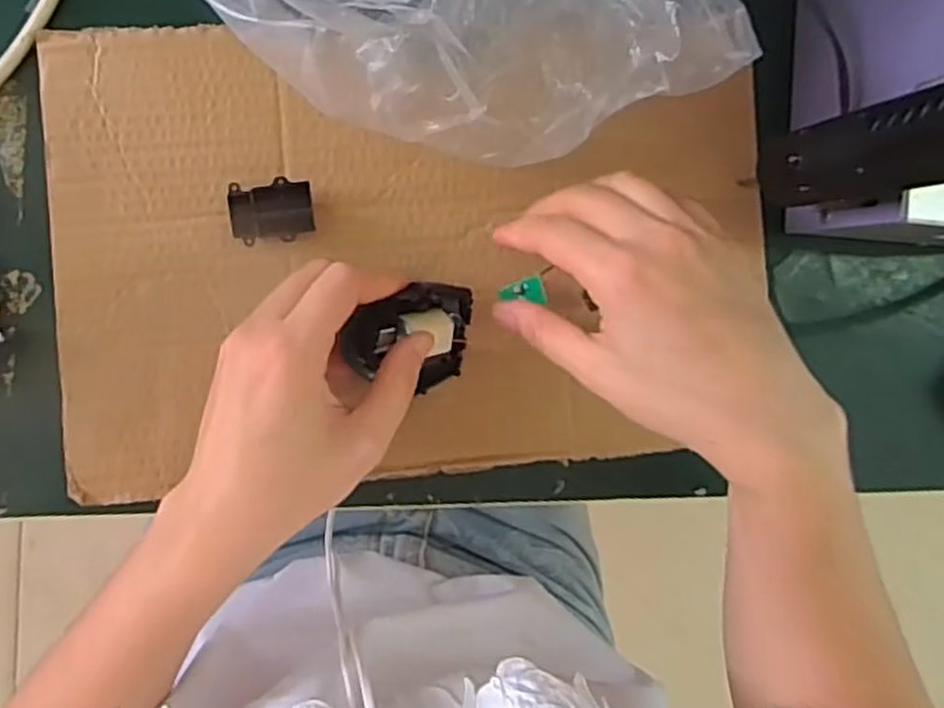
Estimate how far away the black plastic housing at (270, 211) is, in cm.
34.4
